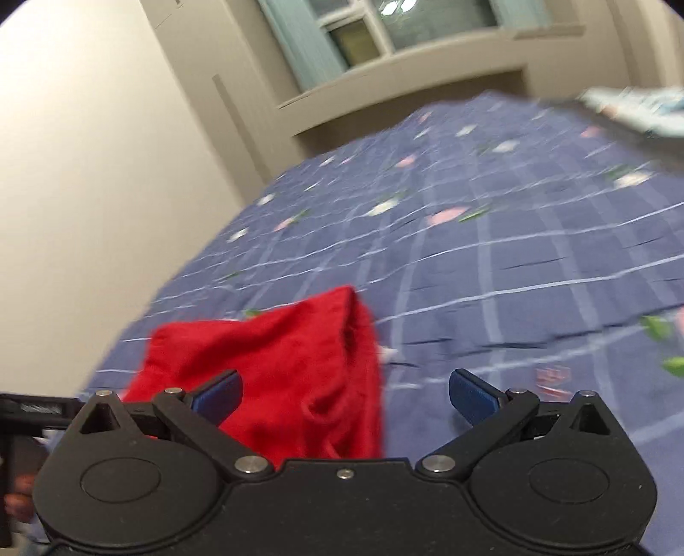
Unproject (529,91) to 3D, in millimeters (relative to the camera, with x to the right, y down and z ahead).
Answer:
(944, -1052, 1206)

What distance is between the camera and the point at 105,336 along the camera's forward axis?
1043mm

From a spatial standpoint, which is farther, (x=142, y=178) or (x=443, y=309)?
(x=142, y=178)

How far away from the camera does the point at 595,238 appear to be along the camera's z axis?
8.29 inches

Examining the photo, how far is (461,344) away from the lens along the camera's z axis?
19.6 centimetres

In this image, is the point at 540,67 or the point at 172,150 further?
the point at 172,150

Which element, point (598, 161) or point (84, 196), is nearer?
point (598, 161)

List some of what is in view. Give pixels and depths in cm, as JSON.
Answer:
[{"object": "bedspread", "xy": [513, 265], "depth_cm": 22.6}, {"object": "beige wall", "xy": [94, 180], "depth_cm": 104.7}]

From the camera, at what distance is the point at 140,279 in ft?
4.123

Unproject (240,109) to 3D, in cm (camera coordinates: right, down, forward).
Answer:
(-64.2, -109.6, 159.2)

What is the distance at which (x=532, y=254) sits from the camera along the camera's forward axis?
0.743ft

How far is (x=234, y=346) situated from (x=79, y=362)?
1222 mm

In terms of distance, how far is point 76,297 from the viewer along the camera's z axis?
942 millimetres

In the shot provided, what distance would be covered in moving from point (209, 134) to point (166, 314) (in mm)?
1718

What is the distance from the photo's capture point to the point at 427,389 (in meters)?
0.182

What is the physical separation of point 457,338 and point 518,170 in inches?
12.32

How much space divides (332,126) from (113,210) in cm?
129.2

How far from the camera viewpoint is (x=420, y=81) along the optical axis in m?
1.340
